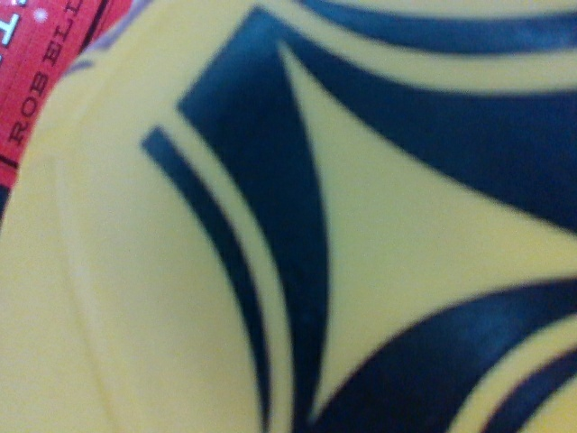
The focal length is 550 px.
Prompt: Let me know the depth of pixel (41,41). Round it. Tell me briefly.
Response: Roughly 18 centimeters from the viewpoint.

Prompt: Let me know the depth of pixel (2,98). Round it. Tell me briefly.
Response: Roughly 18 centimeters from the viewpoint.

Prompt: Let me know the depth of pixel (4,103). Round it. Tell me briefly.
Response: Roughly 18 centimeters from the viewpoint.

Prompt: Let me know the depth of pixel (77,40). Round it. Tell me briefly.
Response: Roughly 18 centimeters from the viewpoint.

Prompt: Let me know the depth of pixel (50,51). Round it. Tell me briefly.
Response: Roughly 18 centimeters from the viewpoint.

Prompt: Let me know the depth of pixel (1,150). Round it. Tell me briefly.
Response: Roughly 18 centimeters from the viewpoint.

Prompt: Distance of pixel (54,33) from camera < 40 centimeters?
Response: Yes.

